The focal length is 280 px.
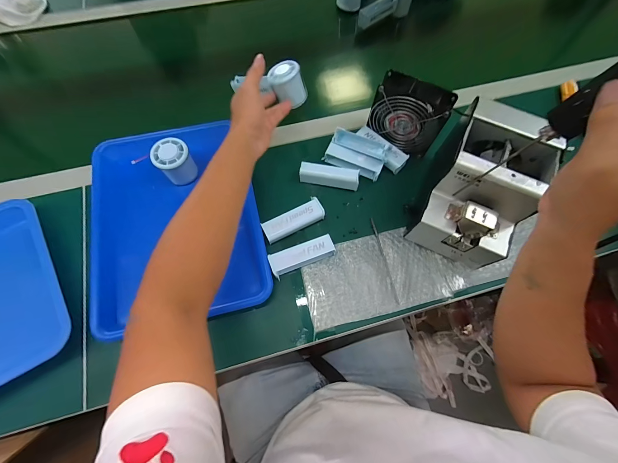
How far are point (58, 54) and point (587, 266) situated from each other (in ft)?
4.485

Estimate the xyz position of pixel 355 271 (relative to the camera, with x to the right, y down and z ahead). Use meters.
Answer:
(0.074, 0.063, 0.441)

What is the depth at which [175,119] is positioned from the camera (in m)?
1.215

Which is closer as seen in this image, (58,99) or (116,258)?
(116,258)

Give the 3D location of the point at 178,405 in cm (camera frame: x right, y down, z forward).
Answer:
(-9.3, 12.5, 20.1)

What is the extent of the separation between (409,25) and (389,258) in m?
1.032

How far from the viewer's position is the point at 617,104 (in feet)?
0.632

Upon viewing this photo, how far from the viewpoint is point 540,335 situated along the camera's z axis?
28.9cm

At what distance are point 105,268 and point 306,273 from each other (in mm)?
301

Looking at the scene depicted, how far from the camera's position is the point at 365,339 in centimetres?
55.9

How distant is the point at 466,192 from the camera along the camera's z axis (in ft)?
1.324

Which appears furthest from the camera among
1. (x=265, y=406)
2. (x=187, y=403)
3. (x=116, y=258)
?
(x=265, y=406)

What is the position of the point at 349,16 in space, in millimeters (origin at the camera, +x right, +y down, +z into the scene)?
(103, -539, 706)

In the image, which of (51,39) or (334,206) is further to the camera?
(51,39)

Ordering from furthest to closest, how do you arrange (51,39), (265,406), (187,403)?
(51,39) > (265,406) > (187,403)

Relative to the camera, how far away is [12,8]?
0.638 meters

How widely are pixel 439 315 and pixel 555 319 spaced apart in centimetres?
88.2

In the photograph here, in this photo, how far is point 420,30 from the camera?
1028 millimetres

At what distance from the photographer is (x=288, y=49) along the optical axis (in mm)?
1263

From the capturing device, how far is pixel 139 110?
1.138 meters

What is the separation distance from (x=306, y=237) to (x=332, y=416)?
0.256 meters

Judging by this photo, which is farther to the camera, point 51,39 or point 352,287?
point 51,39

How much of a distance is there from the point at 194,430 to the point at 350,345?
1.329ft
